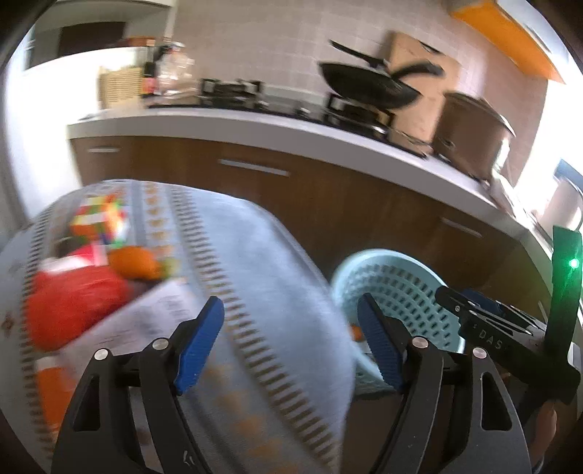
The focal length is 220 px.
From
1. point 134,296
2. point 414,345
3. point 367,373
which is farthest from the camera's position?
point 367,373

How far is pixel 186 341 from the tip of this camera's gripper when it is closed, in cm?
7.0

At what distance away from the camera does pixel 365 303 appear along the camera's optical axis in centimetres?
10.4

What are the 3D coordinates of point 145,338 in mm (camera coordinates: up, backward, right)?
(-72, -128, -108)

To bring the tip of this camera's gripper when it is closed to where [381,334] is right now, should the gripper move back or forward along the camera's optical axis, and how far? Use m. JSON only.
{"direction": "back", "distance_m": 0.048}

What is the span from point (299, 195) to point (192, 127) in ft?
0.877

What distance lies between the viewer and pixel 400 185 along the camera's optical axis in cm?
40.2

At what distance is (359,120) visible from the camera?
53.1 centimetres

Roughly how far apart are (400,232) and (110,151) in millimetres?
790

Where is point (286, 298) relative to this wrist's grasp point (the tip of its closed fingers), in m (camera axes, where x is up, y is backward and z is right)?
(-0.029, -0.112, -0.005)

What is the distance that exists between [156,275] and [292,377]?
0.166m

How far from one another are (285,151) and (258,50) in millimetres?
702

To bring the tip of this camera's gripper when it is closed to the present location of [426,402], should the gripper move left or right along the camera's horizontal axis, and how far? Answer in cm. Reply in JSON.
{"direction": "right", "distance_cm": 3.9}

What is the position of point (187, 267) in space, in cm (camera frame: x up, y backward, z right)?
(-3.0, -23.8, -12.0)

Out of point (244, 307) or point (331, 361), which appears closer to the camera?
point (331, 361)

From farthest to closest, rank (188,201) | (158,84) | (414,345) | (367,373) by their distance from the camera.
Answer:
(158,84)
(188,201)
(367,373)
(414,345)

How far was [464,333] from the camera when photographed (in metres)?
0.118

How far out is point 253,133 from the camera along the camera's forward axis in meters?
0.375

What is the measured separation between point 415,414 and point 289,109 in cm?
56.5

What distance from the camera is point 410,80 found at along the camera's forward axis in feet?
2.032

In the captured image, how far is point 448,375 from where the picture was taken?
5.7 centimetres

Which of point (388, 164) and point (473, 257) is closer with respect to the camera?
point (388, 164)

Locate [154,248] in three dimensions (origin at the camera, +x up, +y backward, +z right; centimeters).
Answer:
(-0.9, -24.1, -17.0)

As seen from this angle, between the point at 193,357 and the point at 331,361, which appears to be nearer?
the point at 193,357

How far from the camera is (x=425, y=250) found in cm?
49.4

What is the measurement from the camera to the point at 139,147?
1.388 ft
